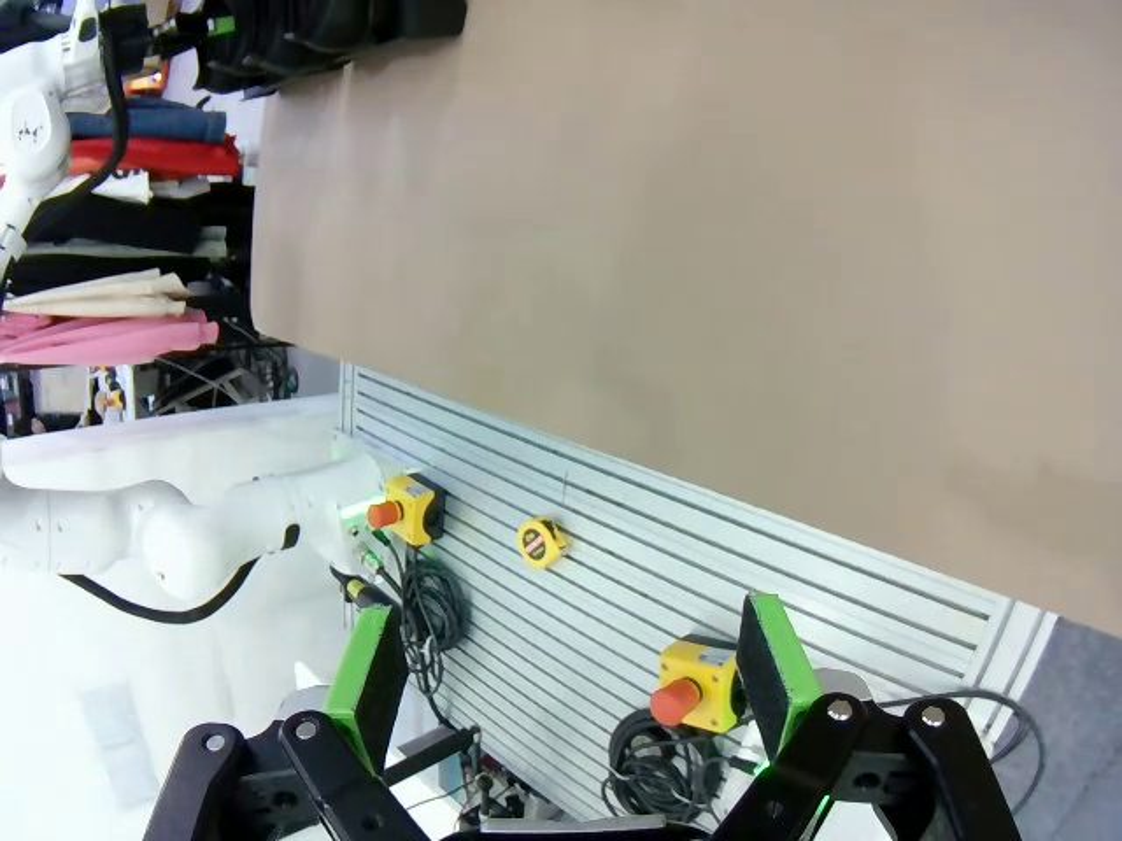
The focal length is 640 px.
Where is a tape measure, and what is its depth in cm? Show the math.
Position in the image: (544, 544)
Endpoints: (527, 521), (554, 561)
Size in pixels = √((554 - 527)² + (561 - 521)²) = 48 px
Real size ≈ 5.7 cm
Depth = focal length · real size / size in pixels = 640 · 5.7 / 48 = 76.0 cm
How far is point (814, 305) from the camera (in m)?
0.378
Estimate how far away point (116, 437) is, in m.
1.614
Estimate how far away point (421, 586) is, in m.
0.924
